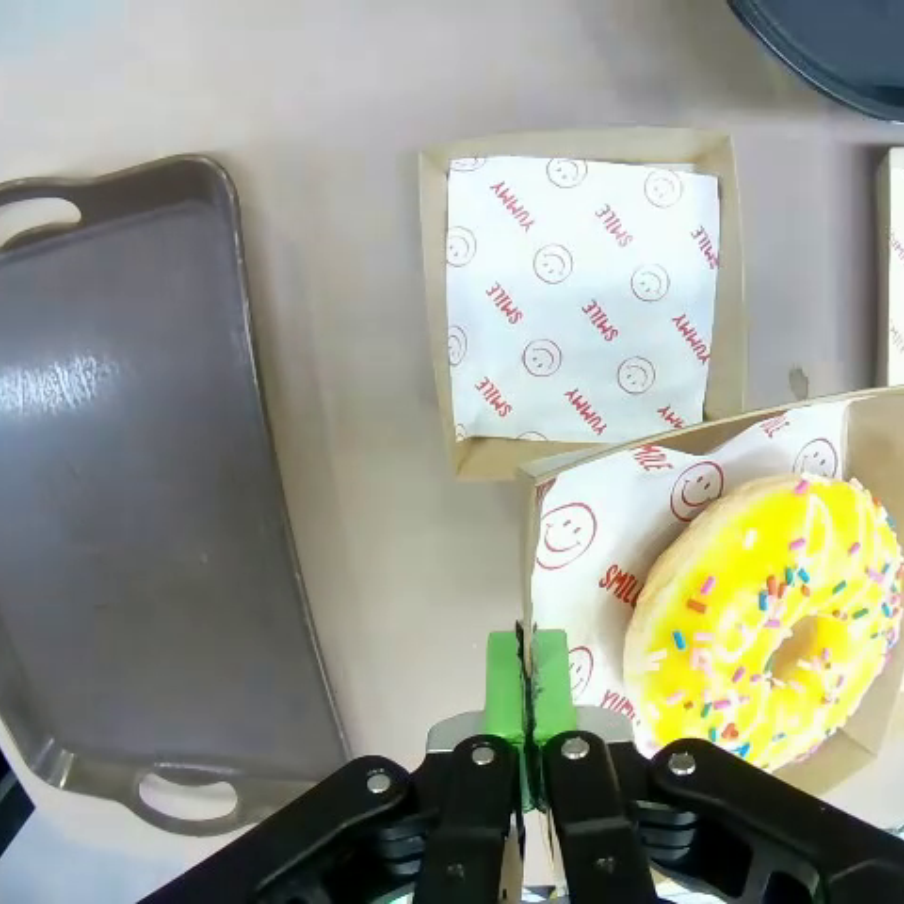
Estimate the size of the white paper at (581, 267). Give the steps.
Real span ~ 12.9 cm
Edges: (575, 438), (585, 162)
Span in the image = sqrt((585 - 575)**2 + (438 - 162)**2) = 276 px
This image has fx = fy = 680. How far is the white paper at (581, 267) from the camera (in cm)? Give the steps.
Distance = focal length * real span / span in the image = 680 * 12.9 / 276 = 31.8 cm
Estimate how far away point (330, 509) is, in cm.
33.4
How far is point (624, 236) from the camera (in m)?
0.29
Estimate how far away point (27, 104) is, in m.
0.26
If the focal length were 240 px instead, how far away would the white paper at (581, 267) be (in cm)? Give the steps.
Distance = focal length * real span / span in the image = 240 * 12.9 / 276 = 11.2 cm
